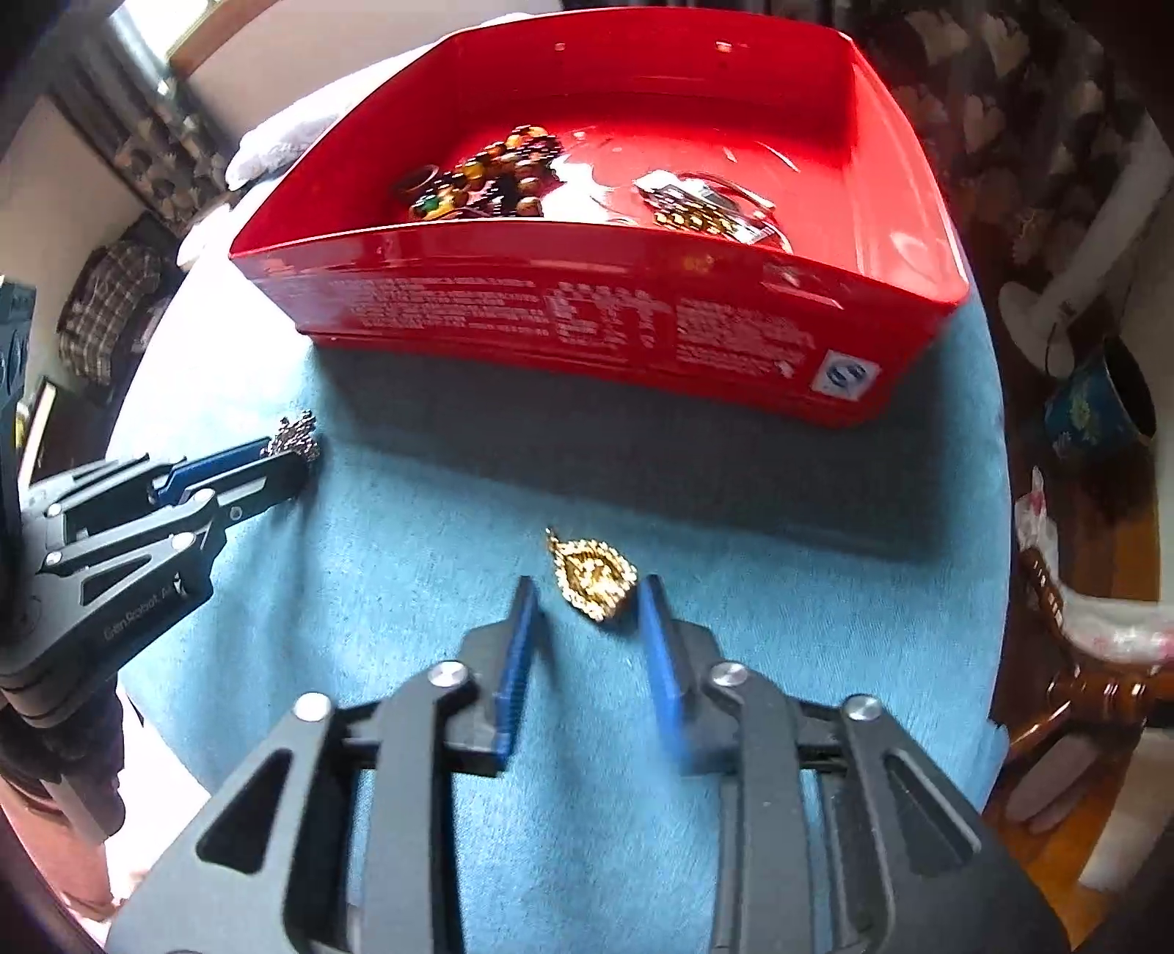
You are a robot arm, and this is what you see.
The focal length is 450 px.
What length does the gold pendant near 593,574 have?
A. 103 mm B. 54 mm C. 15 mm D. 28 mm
D.
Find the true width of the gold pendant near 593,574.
20 mm
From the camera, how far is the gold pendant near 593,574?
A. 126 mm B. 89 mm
A.
